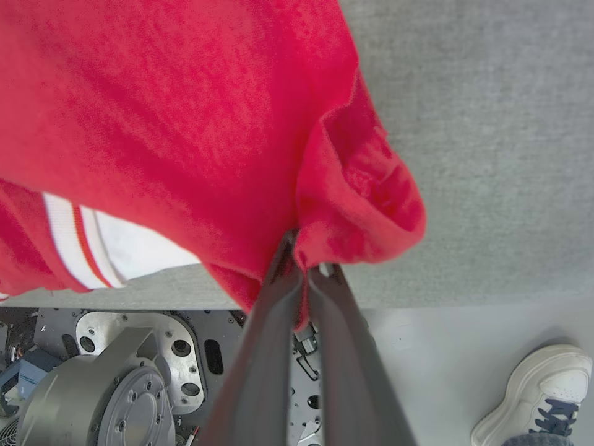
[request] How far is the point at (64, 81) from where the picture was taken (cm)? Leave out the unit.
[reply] 9.6
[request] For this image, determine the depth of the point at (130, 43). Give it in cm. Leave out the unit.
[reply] 9.2
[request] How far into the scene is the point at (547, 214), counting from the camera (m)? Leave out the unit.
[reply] 0.111
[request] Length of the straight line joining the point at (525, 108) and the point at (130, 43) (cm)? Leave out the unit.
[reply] 12.7
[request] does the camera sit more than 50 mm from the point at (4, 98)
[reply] yes
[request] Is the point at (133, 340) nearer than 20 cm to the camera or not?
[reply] no
